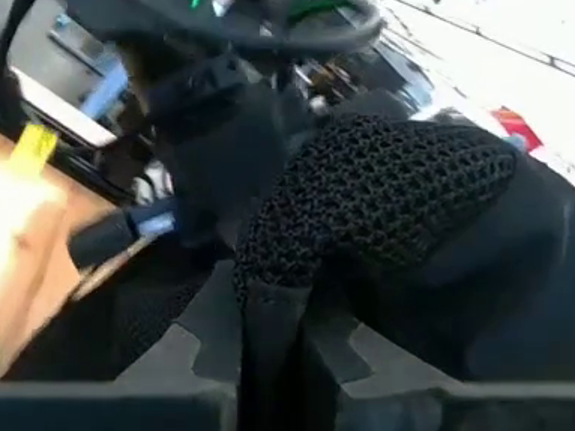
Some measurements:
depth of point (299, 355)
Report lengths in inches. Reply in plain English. The depth of point (299, 355) is 3.0 in.
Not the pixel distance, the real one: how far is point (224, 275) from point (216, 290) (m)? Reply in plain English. The direct distance between point (224, 275) and point (216, 290) works out to 0.007 m.
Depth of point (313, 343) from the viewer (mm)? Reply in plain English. Point (313, 343) sits 71 mm from the camera.
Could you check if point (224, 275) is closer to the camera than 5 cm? No.
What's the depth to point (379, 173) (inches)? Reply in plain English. The camera sees point (379, 173) at a depth of 3.3 in.
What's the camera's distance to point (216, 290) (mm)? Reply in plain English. The range from the camera to point (216, 290) is 87 mm.
